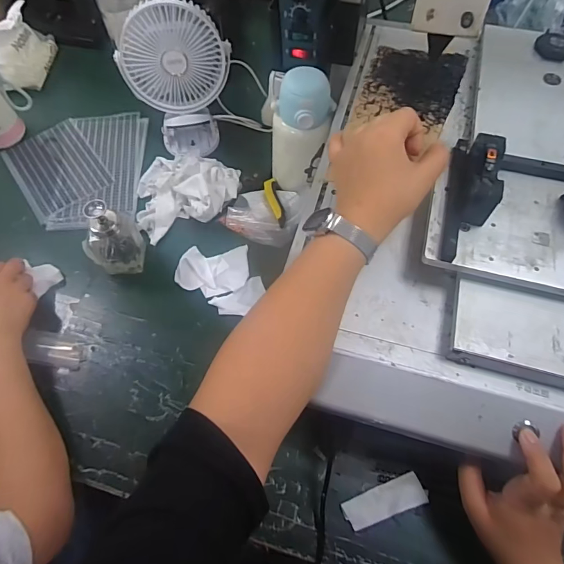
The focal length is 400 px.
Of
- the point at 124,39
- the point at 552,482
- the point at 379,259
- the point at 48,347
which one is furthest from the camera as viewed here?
the point at 124,39

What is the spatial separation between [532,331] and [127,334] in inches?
18.35

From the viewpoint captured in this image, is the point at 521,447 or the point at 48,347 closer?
the point at 521,447

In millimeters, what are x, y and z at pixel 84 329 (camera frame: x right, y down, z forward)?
(-264, 63, 533)

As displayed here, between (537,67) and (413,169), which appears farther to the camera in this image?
(537,67)

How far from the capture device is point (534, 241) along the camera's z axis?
0.375 metres

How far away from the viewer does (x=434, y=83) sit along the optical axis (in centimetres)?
38.5

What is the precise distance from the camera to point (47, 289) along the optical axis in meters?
0.551

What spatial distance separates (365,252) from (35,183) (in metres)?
0.579

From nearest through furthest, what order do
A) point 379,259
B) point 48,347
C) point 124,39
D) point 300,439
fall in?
point 379,259
point 300,439
point 48,347
point 124,39

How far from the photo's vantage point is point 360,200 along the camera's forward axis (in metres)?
0.331

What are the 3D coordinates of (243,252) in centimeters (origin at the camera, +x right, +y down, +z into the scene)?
(-5.6, -4.3, 59.1)

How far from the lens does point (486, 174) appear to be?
35.4cm

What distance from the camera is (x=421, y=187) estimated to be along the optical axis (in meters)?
0.334

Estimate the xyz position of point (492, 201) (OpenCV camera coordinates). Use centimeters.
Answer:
(18.7, -7.2, 35.3)

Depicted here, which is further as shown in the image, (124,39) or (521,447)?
(124,39)

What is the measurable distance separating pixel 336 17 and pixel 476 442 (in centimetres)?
51.0

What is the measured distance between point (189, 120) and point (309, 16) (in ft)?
0.834

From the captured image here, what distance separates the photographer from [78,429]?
1.557ft

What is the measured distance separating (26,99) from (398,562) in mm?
859

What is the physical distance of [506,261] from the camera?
0.364m

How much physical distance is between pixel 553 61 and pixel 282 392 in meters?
0.553

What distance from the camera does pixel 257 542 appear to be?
1.370 feet
